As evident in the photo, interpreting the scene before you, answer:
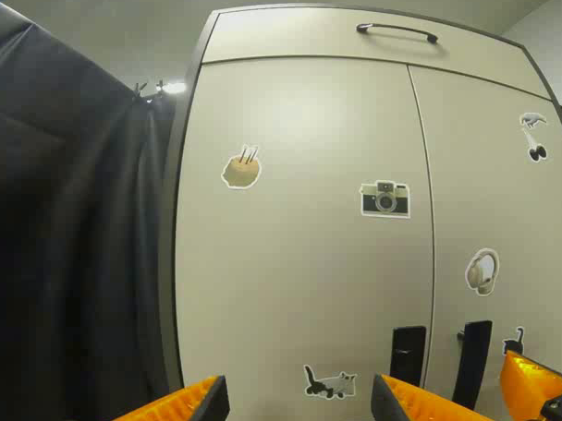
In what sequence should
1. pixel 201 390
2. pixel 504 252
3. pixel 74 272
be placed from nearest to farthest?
pixel 201 390 < pixel 504 252 < pixel 74 272

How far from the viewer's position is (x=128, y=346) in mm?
595

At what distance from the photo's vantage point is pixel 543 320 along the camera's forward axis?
0.23 metres

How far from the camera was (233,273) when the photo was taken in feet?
0.85

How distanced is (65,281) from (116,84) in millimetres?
619

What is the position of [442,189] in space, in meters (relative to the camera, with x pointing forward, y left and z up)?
(0.265, -0.160, 0.028)

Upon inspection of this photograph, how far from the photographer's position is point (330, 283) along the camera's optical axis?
252mm

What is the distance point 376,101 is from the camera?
288 millimetres

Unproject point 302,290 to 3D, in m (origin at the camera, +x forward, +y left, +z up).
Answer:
(0.253, -0.019, -0.080)

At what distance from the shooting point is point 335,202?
0.877ft

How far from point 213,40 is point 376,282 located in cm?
38.0

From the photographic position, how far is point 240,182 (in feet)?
0.91

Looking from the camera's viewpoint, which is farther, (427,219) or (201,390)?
(427,219)

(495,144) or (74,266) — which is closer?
(495,144)

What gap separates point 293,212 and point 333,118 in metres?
0.12

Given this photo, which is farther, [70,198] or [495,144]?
[70,198]

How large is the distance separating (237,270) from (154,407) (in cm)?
17.3

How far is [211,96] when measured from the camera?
0.30m

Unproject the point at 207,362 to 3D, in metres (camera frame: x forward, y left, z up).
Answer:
(0.243, 0.074, -0.163)

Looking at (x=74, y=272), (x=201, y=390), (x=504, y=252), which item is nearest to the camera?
(x=201, y=390)

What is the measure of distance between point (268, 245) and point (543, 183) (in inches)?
13.70

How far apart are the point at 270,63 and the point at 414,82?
6.56 inches

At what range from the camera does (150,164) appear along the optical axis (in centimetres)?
80.3
